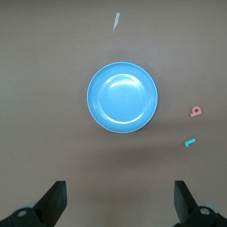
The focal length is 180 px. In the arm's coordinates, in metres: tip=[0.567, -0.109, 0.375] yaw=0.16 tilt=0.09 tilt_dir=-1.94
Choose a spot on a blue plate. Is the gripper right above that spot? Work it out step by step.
Blue plate: at (122, 96)
Going straight down, the gripper lands at: (135, 115)
Offset right in the image: about -0.037 m
Offset up in the image: about 0.054 m
Image right, in the arm's axes = (cos(yaw), sin(yaw)) = (cos(0.16), sin(0.16)) = (0.987, 0.159)
Image up, in the arm's axes = (-sin(yaw), cos(yaw)) = (-0.159, 0.987)
Move = offset right * image right + offset up * image up = -0.037 * (0.987, 0.159) + 0.054 * (-0.159, 0.987) = (-0.045, 0.047) m
New position = tip + move = (0.567, -0.109) + (-0.045, 0.047) = (0.522, -0.062) m
Distance to move = sqrt((-0.045)^2 + 0.047^2) = 0.065 m
Lined up (within 0.02 m)? 0.065 >= 0.02, so no
